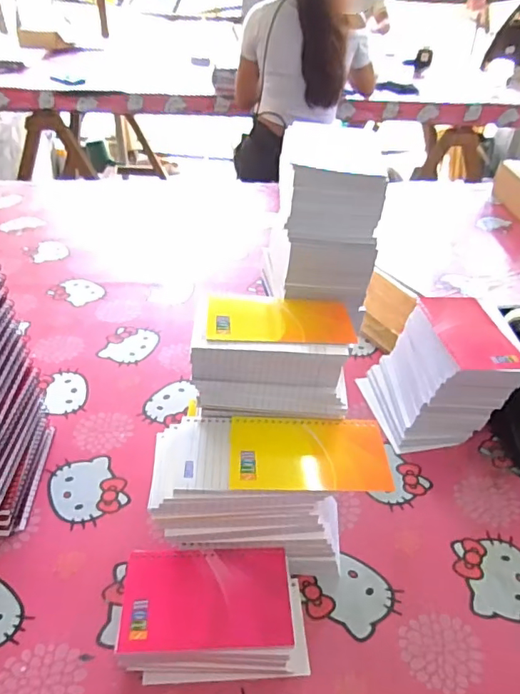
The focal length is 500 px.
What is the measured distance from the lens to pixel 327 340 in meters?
0.43

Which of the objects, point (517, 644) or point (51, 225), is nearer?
point (517, 644)

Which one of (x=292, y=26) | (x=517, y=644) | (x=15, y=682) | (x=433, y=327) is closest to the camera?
(x=15, y=682)

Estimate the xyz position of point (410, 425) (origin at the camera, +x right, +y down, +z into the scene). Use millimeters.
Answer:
(170, 91, 556)

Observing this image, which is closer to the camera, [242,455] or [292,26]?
[242,455]

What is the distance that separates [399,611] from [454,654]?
0.05 metres

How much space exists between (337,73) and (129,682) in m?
1.74

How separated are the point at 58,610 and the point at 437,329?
1.532 ft

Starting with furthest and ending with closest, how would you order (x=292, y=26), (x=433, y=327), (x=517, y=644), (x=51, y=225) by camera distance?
1. (x=292, y=26)
2. (x=51, y=225)
3. (x=433, y=327)
4. (x=517, y=644)

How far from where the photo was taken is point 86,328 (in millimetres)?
721

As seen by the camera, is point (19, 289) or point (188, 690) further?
point (19, 289)

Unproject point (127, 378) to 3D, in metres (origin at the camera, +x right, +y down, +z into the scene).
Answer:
(-0.172, 0.043, 0.639)

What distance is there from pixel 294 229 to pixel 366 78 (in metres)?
1.65

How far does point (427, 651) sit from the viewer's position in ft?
1.26

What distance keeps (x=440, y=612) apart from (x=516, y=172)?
1040mm

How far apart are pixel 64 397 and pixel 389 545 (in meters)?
0.41

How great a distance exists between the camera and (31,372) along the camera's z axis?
1.611 feet

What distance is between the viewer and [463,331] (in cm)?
55.4

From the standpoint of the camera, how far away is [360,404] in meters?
0.61

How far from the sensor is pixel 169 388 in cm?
62.4

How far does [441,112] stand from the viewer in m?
2.00

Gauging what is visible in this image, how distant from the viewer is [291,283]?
0.48 metres

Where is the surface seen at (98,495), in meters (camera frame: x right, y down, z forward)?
(-0.166, 0.153, 0.492)
